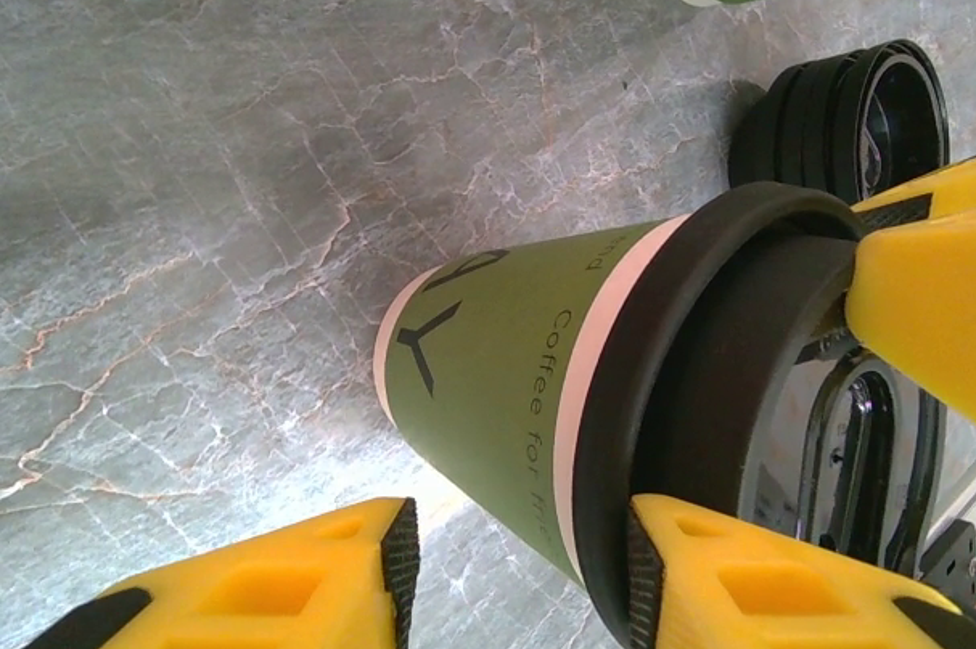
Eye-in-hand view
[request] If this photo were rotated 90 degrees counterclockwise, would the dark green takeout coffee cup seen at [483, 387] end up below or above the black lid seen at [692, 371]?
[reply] Below.
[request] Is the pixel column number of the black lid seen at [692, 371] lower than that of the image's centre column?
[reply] No.
